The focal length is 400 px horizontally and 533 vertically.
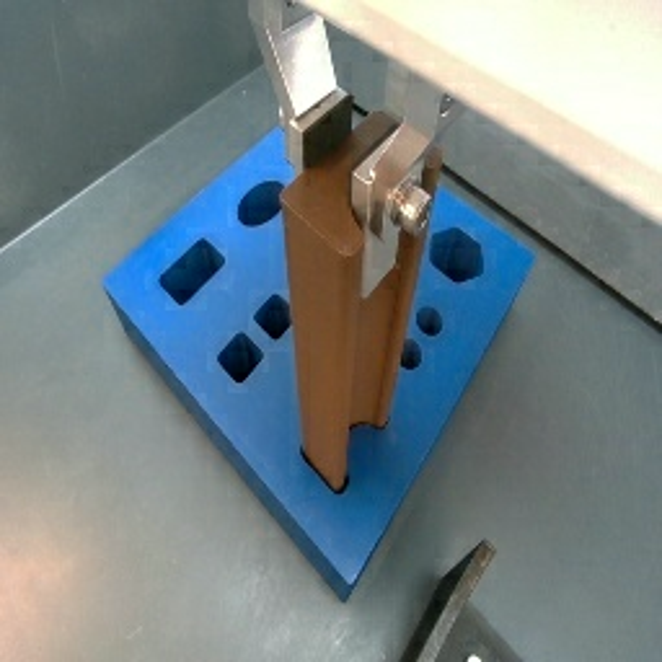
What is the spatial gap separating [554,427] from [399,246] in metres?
0.225

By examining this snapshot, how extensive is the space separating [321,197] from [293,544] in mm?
195

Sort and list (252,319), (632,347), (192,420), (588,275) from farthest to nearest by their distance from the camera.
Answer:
(588,275), (632,347), (192,420), (252,319)

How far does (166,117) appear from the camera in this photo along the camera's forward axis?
43.2cm

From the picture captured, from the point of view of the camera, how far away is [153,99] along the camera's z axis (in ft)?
1.355

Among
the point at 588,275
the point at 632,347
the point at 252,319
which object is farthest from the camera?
the point at 588,275

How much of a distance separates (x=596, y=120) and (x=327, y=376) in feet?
0.355

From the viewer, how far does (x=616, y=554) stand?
0.262 meters

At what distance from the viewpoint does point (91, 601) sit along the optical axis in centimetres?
24.2

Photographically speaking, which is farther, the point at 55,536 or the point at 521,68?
the point at 55,536

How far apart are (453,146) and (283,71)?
0.345 m

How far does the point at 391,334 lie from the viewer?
178mm

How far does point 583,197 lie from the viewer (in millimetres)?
348

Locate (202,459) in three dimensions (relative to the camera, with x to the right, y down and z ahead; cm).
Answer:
(-8.5, 6.8, 28.2)

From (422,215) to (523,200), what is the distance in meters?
0.330

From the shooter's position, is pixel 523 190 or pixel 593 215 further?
pixel 523 190

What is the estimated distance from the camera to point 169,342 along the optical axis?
0.263 m

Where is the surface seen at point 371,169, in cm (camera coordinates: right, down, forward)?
(1.3, -3.3, 10.9)

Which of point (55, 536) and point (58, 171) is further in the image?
point (58, 171)

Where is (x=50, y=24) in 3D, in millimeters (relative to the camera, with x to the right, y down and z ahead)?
(-221, -186, 323)

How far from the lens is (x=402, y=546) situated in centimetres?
26.1

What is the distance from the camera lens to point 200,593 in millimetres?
246

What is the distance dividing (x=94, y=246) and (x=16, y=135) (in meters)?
0.088
